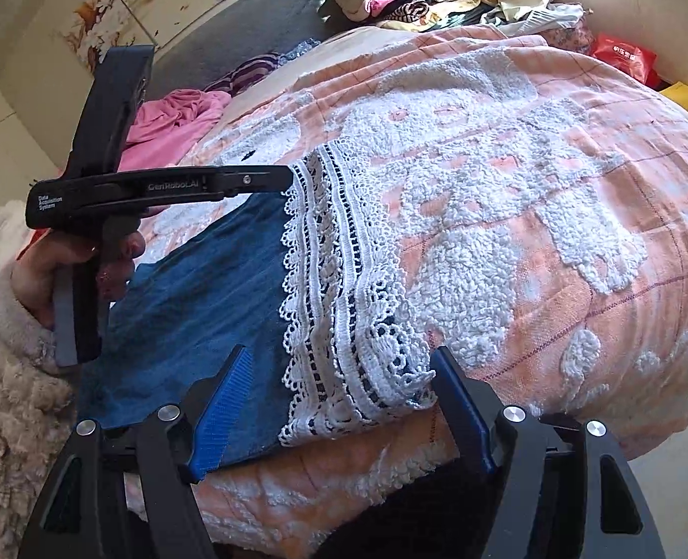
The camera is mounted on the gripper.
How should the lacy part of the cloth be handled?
Grip it gently and avoid snagging or pulling the open loops of the lace.
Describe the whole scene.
A blue piece of clothing with a wide white lace edge is spread on a fluffy peach and white blanket. A hand on the left holds a black gripper device, and the jaws of another gripper show along the bottom. Piles of clothes and a red package are in the background.
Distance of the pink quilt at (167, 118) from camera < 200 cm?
Yep
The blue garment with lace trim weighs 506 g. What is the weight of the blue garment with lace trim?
506 g
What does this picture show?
A blue garment with white lace trim lies on a peach and white blanket while a hand holds a black gripper device over it.
